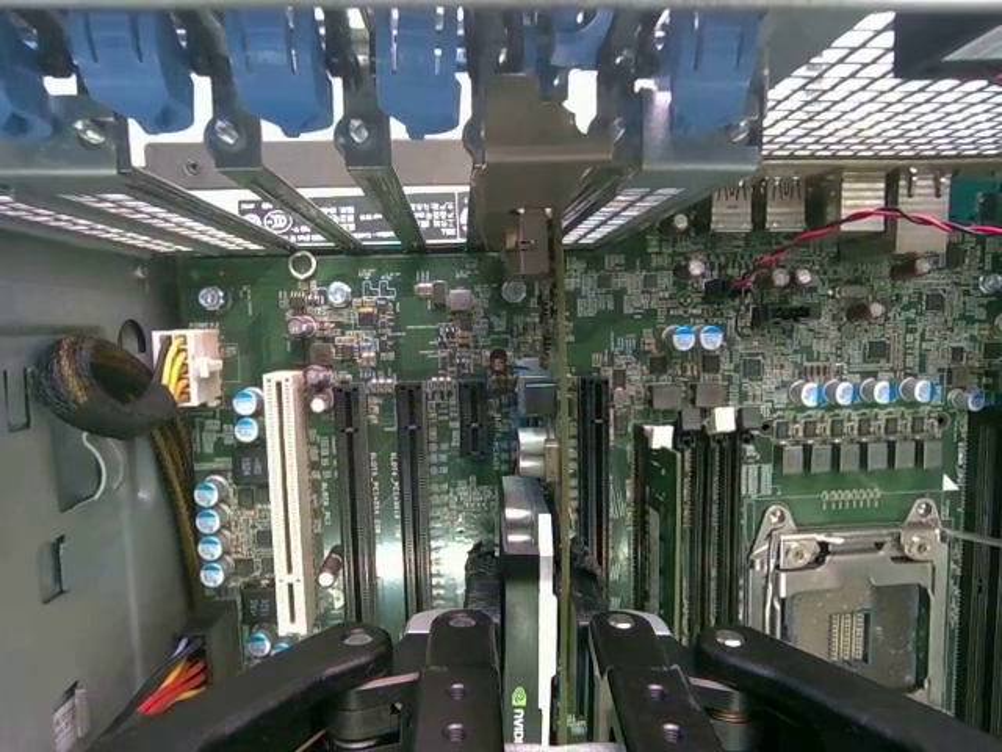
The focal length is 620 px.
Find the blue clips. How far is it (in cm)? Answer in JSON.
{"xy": [268, 65], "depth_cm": 8.1}
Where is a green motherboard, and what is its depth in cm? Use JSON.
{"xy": [393, 347], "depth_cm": 20.7}
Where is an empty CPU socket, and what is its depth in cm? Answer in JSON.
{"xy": [854, 602], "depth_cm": 22.3}
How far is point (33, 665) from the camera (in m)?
0.141
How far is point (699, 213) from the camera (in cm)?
19.8
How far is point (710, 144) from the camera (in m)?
0.100
